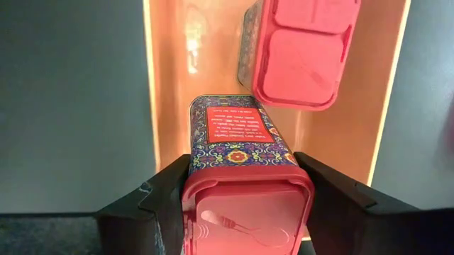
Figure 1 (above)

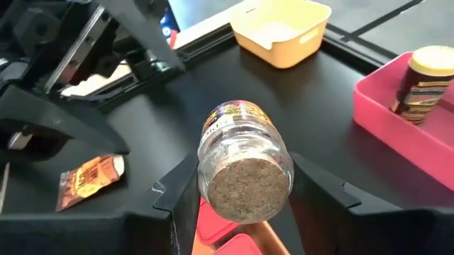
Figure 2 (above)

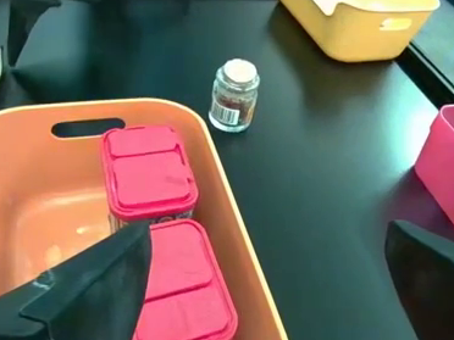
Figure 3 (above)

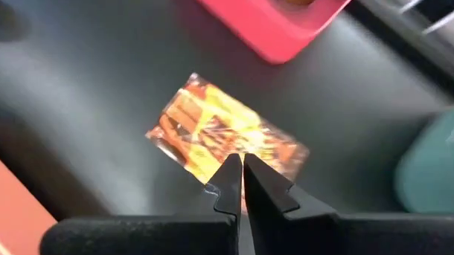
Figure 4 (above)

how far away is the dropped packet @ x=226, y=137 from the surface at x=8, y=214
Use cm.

roughly 16 centimetres

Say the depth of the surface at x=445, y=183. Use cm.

roughly 17 centimetres

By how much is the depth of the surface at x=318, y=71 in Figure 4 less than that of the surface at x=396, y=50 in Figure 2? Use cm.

140 centimetres

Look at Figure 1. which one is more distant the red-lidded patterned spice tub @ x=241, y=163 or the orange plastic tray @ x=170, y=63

the orange plastic tray

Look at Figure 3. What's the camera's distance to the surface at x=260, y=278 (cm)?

roughly 19 centimetres

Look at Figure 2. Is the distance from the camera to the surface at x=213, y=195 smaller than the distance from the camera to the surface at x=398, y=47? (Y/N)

Y

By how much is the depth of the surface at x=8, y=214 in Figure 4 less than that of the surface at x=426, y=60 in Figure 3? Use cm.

35 centimetres

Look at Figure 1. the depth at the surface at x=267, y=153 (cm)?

roughly 9 centimetres

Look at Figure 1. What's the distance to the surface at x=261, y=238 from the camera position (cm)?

roughly 8 centimetres

